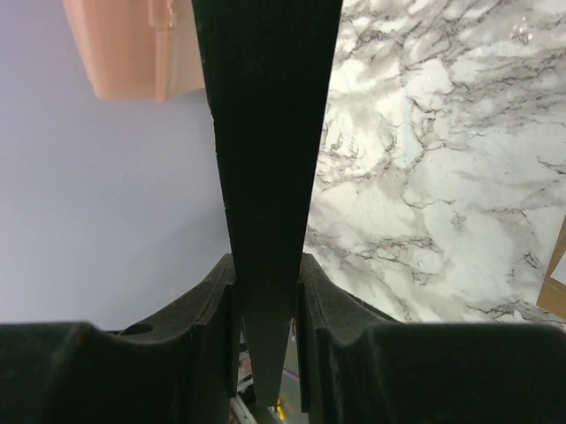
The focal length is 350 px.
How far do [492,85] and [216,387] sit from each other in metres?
0.26

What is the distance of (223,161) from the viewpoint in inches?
2.91

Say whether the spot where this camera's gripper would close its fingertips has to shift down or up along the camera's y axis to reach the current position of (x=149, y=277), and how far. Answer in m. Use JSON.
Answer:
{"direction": "down", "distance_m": 0.126}

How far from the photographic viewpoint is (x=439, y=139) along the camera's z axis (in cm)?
28.8

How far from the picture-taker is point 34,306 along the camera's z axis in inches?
26.96

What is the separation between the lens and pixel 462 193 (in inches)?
11.18

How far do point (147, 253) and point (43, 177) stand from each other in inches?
9.88

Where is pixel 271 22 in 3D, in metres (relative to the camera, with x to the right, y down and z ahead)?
(-0.002, -0.030, 0.054)

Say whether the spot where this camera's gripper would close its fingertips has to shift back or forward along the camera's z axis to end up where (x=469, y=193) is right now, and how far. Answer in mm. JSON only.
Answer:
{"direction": "forward", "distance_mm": 129}

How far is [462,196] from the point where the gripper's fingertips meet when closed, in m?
0.21

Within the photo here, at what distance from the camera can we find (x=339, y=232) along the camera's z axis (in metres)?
0.46

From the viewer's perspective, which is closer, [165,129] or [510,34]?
[510,34]

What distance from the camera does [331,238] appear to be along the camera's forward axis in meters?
0.48

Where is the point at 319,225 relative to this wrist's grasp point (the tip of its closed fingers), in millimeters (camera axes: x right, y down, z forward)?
(55, -3, 344)

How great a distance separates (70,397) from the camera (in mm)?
33

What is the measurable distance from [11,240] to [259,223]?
758mm

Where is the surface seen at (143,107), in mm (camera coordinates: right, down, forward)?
(-295, -222, 718)

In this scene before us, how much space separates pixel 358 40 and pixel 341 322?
0.33 m

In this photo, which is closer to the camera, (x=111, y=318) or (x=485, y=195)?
(x=485, y=195)

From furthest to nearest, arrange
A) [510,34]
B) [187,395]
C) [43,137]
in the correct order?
[43,137] > [510,34] > [187,395]

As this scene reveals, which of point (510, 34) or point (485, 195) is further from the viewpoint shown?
point (485, 195)

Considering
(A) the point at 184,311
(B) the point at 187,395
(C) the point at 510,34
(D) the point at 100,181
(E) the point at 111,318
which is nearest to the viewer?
(B) the point at 187,395

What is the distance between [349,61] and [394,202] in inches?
5.93

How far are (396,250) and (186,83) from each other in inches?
18.20

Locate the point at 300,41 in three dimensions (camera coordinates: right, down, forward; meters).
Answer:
(0.002, -0.028, 0.056)

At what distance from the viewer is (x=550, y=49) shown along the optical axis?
205 mm

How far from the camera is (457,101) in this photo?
0.867 ft
